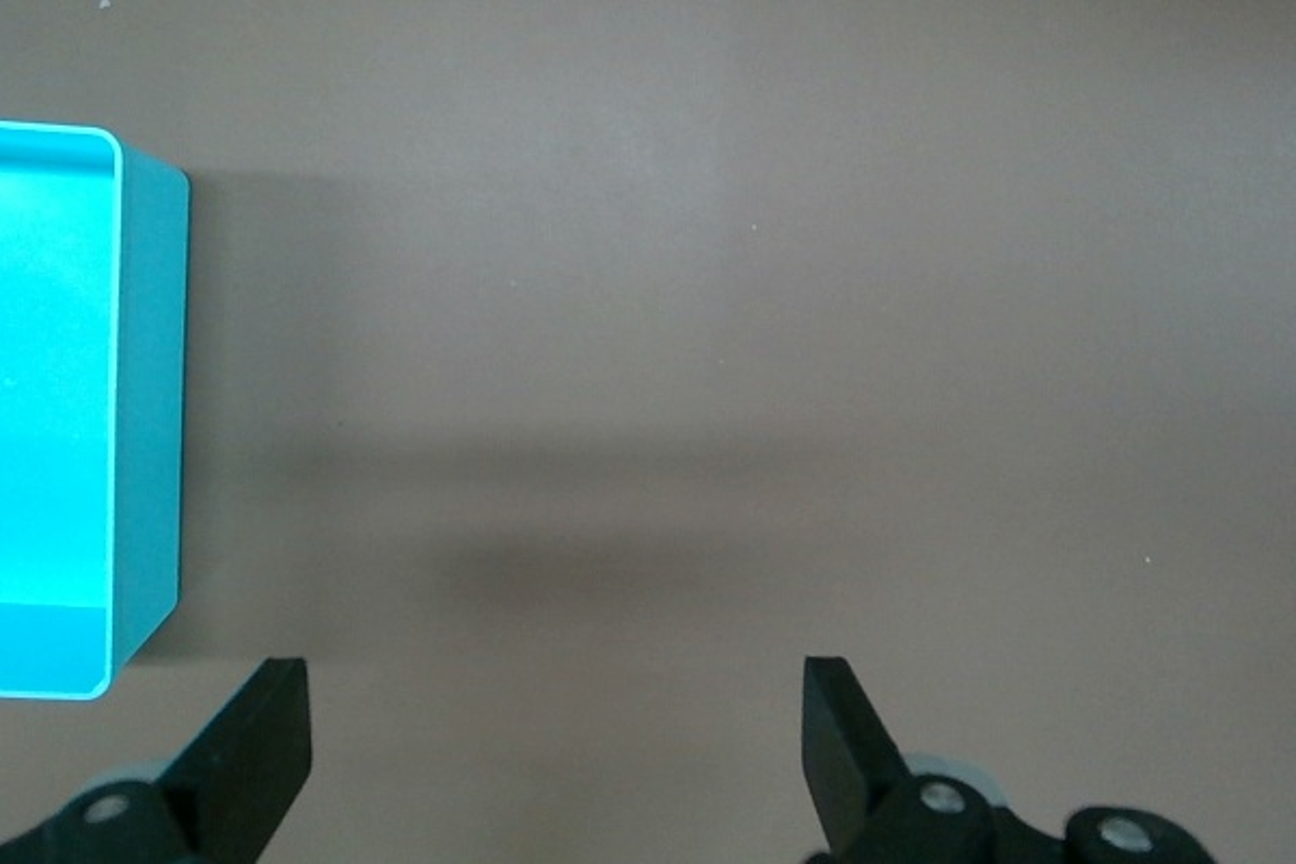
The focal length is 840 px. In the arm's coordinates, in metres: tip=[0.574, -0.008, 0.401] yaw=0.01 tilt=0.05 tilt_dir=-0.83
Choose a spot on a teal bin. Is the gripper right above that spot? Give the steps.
Teal bin: pixel (130, 433)
Where the gripper would land: (577, 372)
Error right in the image ≈ -0.257 m
Error up in the image ≈ -0.018 m
Image right, in the arm's axes = (cos(yaw), sin(yaw)) = (cos(0.01), sin(0.01)) = (1.000, 0.010)
Image up, in the arm's axes = (-sin(yaw), cos(yaw)) = (-0.010, 1.000)
Move = error right · image right + error up · image up = -0.257 · (1.000, 0.010) + (-0.018) · (-0.010, 1.000) = (-0.257, -0.021) m
Target = tip + move = (0.574, -0.008) + (-0.257, -0.021) = (0.317, -0.029) m
Length of the move = √((-0.257)² + (-0.021)²) = 0.258 m
Lined up (within 0.02 m)? 0.258 ≥ 0.02, so no
